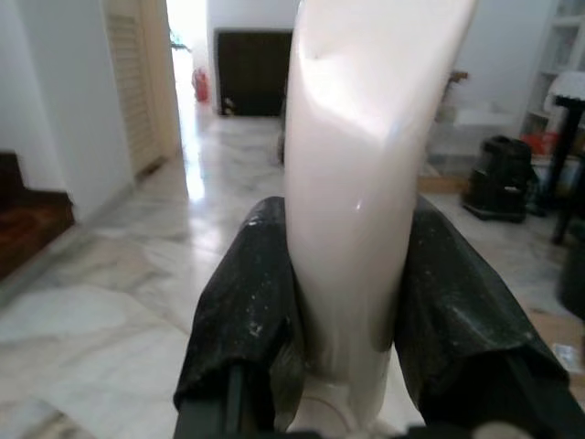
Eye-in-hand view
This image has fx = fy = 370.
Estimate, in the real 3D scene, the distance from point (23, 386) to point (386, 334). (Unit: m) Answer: around 1.186 m
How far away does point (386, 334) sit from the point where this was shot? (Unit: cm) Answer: around 7.0 cm
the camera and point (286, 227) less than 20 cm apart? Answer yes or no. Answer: yes
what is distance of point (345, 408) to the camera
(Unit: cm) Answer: around 7.9 cm
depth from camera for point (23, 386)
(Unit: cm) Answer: around 92.5 cm
